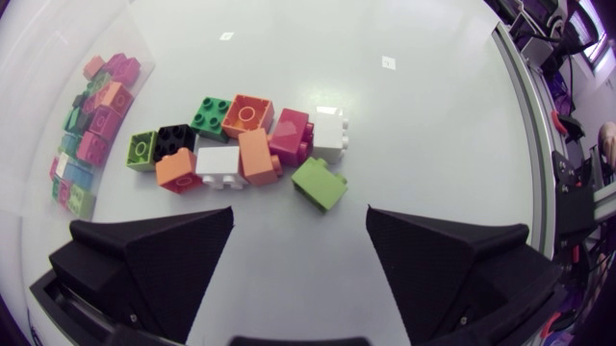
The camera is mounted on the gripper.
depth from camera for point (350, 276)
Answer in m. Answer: 0.139m
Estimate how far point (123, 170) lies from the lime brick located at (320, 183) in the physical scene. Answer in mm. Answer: 203mm
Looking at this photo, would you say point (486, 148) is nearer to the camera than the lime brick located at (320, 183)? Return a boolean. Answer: False
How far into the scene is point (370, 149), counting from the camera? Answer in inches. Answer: 6.8in
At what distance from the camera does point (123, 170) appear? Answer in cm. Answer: 17.6cm
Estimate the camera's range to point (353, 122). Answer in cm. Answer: 18.2cm
